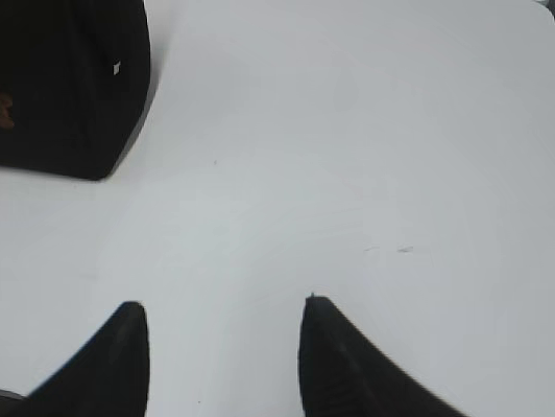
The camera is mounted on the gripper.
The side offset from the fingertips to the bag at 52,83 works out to 4.5 inches to the left.
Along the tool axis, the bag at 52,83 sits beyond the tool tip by 10.7 inches.
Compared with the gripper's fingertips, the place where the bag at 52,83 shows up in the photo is higher.
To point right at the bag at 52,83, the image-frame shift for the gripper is up.
